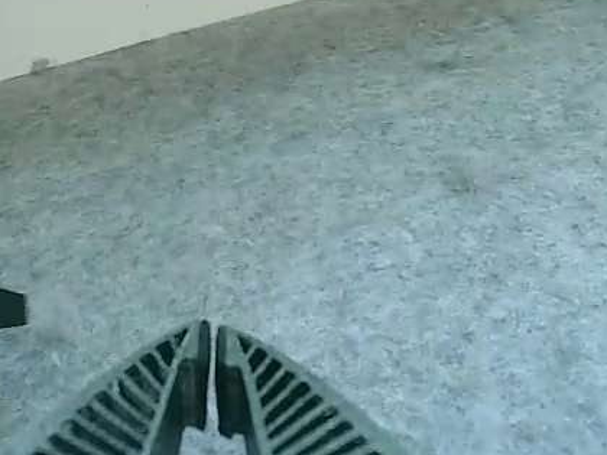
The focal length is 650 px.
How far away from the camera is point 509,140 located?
31.5 cm

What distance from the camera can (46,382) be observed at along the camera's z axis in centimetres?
23.4

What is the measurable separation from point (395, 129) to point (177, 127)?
0.12 m

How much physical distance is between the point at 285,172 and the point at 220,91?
0.289 feet

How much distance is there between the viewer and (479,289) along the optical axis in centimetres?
25.0

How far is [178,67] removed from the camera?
1.299 feet

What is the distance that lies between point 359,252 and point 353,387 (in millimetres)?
64

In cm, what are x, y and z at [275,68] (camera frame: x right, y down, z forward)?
(-1.7, -9.4, 38.4)

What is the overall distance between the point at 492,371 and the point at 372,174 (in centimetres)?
11.4

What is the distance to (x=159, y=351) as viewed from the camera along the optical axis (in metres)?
0.12

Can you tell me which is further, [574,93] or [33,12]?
[33,12]

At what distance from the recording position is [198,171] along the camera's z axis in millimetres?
318

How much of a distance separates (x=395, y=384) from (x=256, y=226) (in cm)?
9.7

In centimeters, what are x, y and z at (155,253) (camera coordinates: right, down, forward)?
(-6.4, 1.1, 27.9)

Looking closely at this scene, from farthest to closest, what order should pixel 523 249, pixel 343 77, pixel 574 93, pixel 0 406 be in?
pixel 343 77 > pixel 574 93 > pixel 523 249 > pixel 0 406

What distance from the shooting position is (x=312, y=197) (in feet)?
0.97

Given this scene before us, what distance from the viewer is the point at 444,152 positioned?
313mm

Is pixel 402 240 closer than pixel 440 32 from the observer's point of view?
Yes

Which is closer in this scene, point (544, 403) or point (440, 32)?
point (544, 403)

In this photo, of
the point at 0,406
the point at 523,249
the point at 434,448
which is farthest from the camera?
the point at 523,249

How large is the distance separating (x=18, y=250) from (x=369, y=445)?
0.24 metres

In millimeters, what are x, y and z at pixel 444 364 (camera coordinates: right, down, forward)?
(48, 47, 227)

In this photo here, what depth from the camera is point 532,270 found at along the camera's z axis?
0.26m
